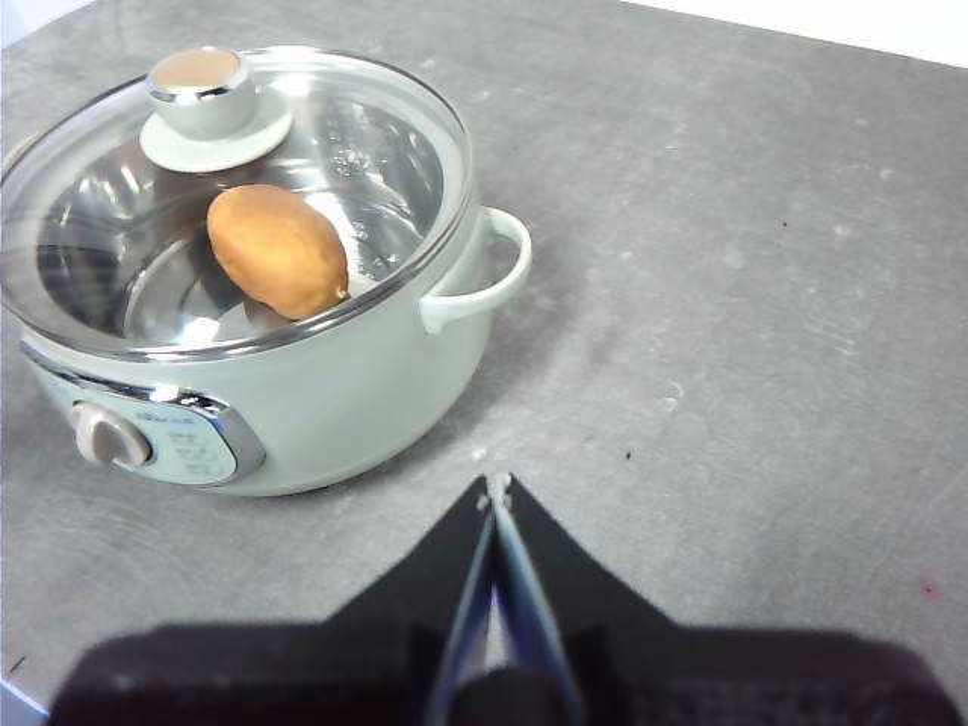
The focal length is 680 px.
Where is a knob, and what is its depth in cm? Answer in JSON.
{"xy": [106, 437], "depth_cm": 30.4}
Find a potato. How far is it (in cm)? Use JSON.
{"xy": [280, 250], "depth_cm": 36.2}
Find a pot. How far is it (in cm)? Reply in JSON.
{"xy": [186, 386], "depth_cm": 28.6}
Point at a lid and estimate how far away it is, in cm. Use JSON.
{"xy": [109, 268], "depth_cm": 39.9}
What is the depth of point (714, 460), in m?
0.389
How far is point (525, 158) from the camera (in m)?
0.575
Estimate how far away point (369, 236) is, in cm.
44.9
